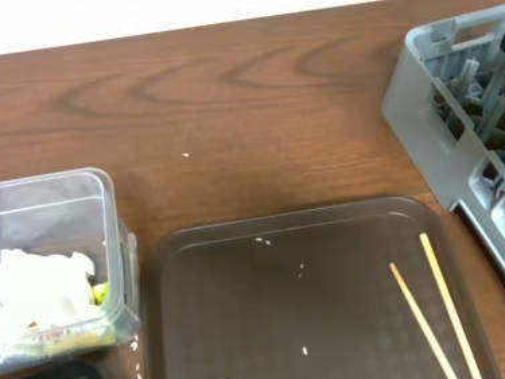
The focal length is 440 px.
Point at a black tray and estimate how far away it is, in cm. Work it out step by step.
Pixel: (279, 317)
Edges: (146, 351), (486, 339)
Apparent size = √((486 − 146)² + (351 − 339)²) = 340 px
Physical size ≈ 30.8 cm
Depth = focal length × physical size / apparent size = 440 × 30.8 / 340 = 39.9 cm
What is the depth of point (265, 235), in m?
0.444
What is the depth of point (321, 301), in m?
0.418
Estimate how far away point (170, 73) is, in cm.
53.8
